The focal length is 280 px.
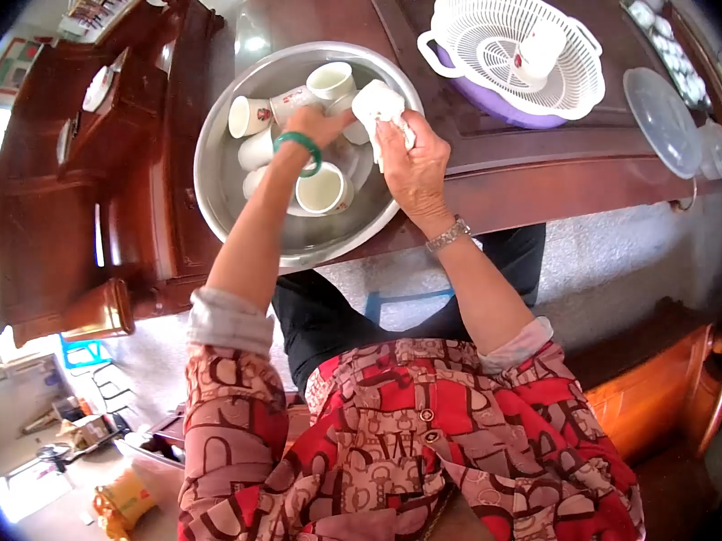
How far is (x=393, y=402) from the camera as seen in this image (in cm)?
22.8

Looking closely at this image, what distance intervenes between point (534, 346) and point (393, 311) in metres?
0.733

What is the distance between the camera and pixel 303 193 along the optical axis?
357 mm

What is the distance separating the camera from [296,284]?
535 mm

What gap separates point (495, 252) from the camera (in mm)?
464

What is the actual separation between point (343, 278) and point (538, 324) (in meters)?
0.782

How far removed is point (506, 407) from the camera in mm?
215

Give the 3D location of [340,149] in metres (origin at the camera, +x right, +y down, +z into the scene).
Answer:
(-0.032, -0.186, 0.399)

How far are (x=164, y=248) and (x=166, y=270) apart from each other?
7.3 cm

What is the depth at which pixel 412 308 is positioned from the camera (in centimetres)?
94.2

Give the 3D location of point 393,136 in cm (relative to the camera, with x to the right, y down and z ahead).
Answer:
(3.2, -13.0, 24.7)

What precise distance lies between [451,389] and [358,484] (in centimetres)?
12.3

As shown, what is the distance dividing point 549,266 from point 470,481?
3.066 feet

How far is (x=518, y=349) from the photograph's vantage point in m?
0.240

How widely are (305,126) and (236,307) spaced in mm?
222

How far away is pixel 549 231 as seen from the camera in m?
0.822

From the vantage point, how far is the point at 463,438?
18.2cm

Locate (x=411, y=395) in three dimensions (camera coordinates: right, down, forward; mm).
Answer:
(46, 114, 233)
